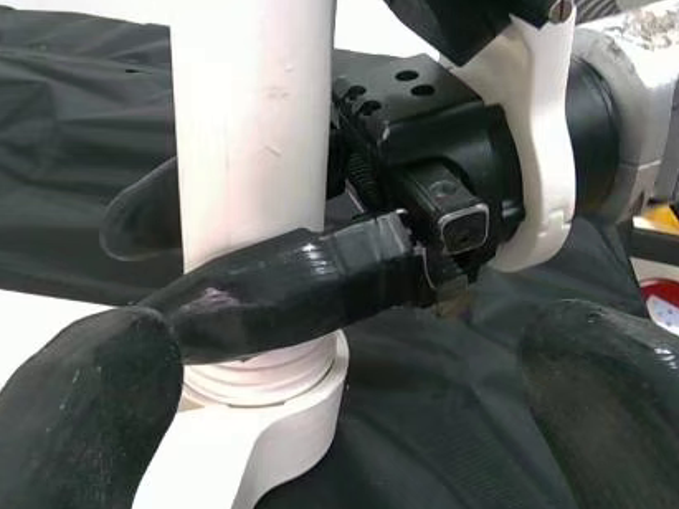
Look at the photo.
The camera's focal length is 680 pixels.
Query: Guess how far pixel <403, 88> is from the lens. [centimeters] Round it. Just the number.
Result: 18
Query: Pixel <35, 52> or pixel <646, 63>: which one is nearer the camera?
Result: pixel <646, 63>
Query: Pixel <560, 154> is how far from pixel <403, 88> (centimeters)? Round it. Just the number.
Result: 4
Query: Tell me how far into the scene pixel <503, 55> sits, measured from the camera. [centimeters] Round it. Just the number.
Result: 16
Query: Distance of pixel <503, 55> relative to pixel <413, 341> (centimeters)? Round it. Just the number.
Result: 13
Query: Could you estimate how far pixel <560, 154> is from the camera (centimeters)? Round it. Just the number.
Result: 17
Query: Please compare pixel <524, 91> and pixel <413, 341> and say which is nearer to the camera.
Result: pixel <524, 91>
